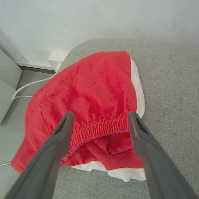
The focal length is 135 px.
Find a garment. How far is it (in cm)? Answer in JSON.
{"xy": [84, 94], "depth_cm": 19.5}
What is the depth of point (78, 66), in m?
0.237
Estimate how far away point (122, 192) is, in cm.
16.7
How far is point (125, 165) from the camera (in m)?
0.166
